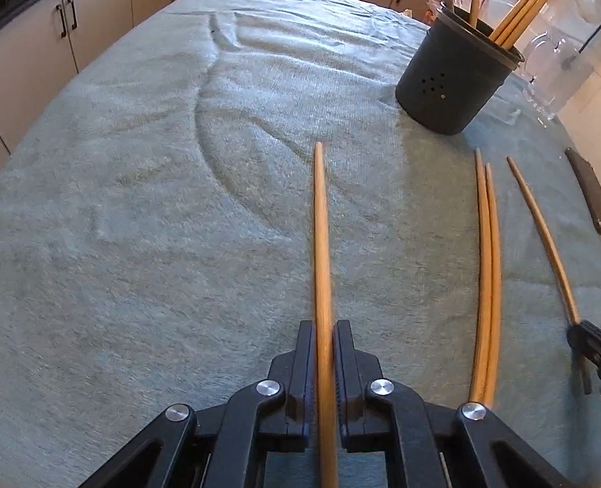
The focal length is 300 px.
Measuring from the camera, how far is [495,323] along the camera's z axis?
0.148 metres

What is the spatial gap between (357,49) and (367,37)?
53 mm

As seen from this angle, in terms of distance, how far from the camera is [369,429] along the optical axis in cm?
6.0

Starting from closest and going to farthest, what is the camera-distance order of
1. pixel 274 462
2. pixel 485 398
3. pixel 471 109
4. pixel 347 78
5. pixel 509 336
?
pixel 274 462 → pixel 485 398 → pixel 509 336 → pixel 471 109 → pixel 347 78

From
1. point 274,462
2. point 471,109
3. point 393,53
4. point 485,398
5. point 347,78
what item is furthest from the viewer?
point 393,53

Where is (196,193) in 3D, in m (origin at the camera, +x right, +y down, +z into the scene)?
(-0.057, -0.028, 0.154)

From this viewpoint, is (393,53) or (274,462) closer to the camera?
(274,462)

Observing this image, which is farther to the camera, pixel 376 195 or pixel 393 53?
pixel 393 53

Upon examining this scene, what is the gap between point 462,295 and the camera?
157 millimetres

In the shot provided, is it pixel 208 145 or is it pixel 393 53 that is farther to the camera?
pixel 393 53

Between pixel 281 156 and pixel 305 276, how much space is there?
0.078 metres

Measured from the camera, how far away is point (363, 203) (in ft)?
0.567

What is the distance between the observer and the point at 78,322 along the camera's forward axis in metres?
0.109

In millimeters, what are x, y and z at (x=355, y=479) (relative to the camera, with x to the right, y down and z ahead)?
(22, 106, 100)

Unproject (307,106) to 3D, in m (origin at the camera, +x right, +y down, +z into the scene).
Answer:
(0.004, -0.104, 0.206)

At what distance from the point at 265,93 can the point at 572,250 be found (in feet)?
1.078

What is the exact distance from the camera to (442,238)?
17.3 cm

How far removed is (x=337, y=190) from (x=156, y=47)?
23.8cm

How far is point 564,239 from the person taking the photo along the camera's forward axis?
209 millimetres

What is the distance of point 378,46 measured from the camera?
29.3cm

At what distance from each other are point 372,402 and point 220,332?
78 mm

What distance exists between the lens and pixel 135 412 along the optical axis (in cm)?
9.8

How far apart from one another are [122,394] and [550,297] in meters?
0.289
